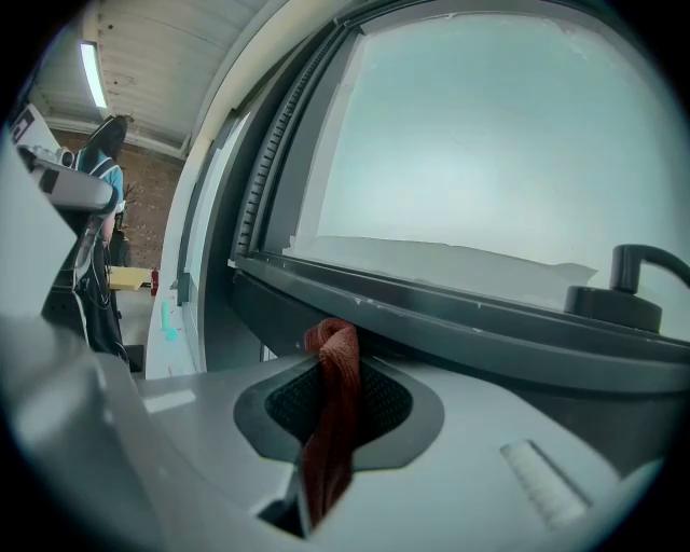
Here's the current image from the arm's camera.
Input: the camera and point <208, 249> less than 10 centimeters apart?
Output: no
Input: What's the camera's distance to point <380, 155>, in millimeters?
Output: 182 millimeters
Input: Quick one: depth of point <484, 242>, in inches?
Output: 4.5 inches
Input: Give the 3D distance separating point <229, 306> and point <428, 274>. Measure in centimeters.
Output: 28.4 centimeters
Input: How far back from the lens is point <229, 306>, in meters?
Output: 0.229 meters
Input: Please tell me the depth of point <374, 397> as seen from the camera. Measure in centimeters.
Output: 7.3 centimeters
